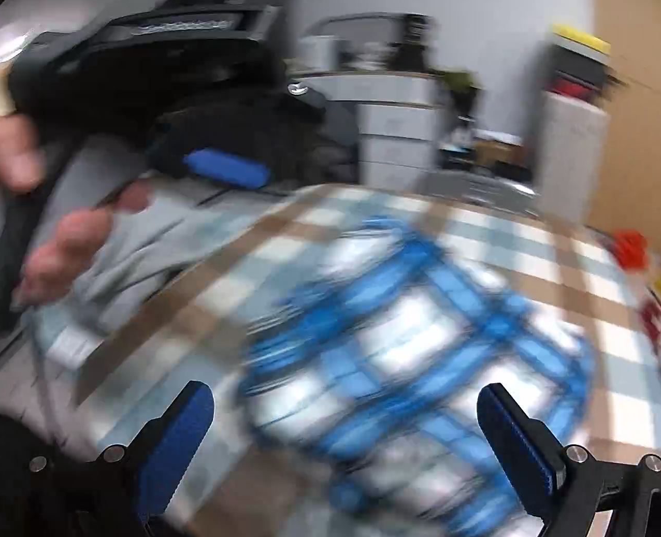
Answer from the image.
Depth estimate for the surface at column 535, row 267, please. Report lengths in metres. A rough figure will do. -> 0.41 m
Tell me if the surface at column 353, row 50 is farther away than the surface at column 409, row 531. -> Yes
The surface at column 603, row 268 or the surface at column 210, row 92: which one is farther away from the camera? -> The surface at column 603, row 268
